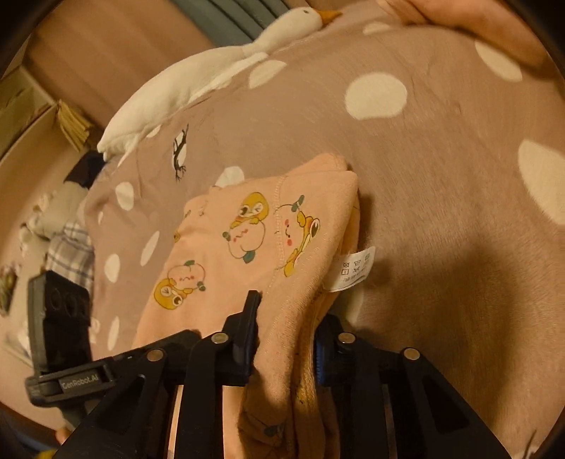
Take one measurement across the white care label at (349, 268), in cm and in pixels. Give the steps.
Physical size ≈ 1.4 cm
Edges: (345, 255), (355, 285)
Apparent size = √((355 - 345)² + (285 - 255)²) = 32 px
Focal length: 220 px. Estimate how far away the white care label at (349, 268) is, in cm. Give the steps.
Depth = focal length × physical size / apparent size = 220 × 1.4 / 32 = 9.6 cm
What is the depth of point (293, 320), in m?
0.080
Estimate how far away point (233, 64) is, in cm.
41.5
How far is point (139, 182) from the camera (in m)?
0.395
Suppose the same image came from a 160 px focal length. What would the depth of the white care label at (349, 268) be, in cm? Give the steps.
Depth = focal length × physical size / apparent size = 160 × 1.4 / 32 = 7.0 cm
